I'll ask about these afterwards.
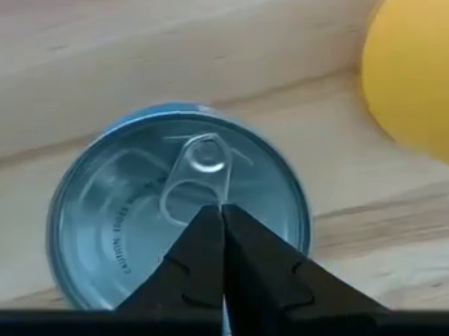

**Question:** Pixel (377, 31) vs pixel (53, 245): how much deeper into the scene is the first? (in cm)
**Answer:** Roughly 2.3 cm

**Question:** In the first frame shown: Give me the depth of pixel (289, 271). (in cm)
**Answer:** Roughly 7.2 cm

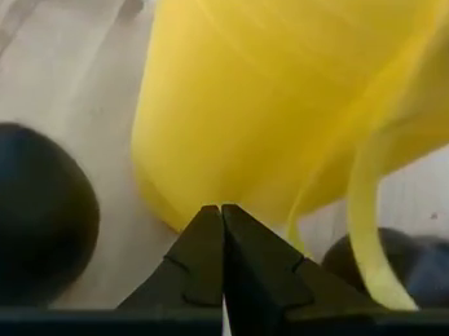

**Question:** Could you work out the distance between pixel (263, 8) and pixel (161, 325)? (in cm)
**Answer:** Roughly 6.0 cm

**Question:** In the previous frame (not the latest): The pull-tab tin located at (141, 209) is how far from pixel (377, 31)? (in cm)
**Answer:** Roughly 10.2 cm

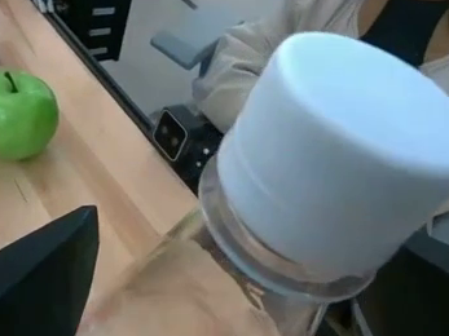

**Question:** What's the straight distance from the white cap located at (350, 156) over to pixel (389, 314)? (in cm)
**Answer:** Roughly 5.1 cm

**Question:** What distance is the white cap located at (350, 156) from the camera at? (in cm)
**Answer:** Roughly 5.6 cm

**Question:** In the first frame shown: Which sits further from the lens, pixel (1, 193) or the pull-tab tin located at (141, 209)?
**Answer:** Pixel (1, 193)

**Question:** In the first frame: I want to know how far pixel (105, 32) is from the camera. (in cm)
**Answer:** Roughly 14.5 cm

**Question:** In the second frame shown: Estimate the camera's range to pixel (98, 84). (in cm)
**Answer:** Roughly 17.1 cm

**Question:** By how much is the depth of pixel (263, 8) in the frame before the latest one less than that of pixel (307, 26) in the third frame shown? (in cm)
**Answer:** 52.4 cm

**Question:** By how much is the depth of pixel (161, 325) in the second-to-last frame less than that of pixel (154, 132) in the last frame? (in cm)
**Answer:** 41.3 cm

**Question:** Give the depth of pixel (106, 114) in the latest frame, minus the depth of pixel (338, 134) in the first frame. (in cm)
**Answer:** 30.4 cm

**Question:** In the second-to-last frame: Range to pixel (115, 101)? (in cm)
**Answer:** Roughly 17.1 cm

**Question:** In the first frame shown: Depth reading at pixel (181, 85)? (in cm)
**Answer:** Roughly 15.4 cm

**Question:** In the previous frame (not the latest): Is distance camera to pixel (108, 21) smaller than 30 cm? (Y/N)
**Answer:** Y

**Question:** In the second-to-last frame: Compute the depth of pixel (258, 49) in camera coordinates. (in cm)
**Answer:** Roughly 8.3 cm

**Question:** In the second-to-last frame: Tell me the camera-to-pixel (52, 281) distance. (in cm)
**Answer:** Roughly 10.5 cm

